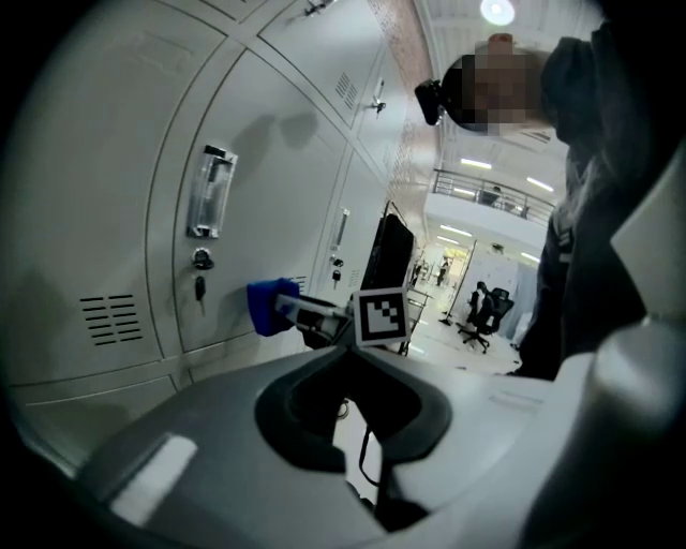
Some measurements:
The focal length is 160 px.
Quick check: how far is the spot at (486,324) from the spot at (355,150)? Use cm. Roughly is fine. It's about 367 cm.
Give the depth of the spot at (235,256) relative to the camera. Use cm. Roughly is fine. Depth: 20 cm.
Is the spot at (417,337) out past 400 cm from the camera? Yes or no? no
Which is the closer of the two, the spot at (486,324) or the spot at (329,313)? The spot at (329,313) sits closer.
